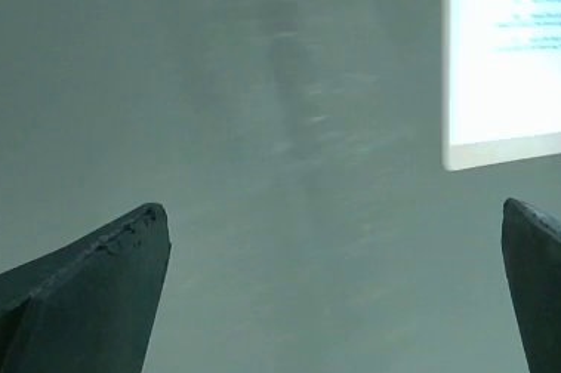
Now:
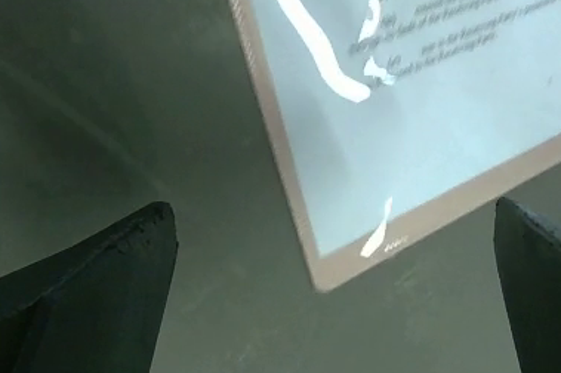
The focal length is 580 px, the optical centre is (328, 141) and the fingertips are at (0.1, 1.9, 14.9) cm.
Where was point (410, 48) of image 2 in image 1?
[524, 35]
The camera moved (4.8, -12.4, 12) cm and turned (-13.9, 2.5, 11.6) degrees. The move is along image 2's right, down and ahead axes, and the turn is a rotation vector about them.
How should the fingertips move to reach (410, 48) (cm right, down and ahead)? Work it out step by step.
Same point in image 1: (524, 35)
Lens distortion: small
Without the rotation = (524, 35) rotated by (13.9, -2.5, -11.6) degrees = (470, -156)
Disparity in y = -156 − 48 = -204 px
Pixels from centre = -156 − 141 = -297 px
Depth = (focal length × move down − pixels from centre × move ahead) ÷ disparity = (580 × (-12.4) − (-297) × 12) ÷ (-204) = (-7192 − (-3564)) ÷ (-204) = -3628 ÷ (-204) = 17.8 cm
Right of the camera = (x − centre x) × depth ÷ focal length = (410 − 328) × 17.8 ÷ 580 = 2.5 cm
Down from the camera = (y − centre y) × depth ÷ focal length = (48 − 141) × 17.8 ÷ 580 = -2.9 cm
Offset = (right, down, depth) − fingertips = (2.5, -2.9, 17.8) − (0.1, 1.9, 14.9) = (2.4, -4.8, 2.9) cm
Between the fingers? no
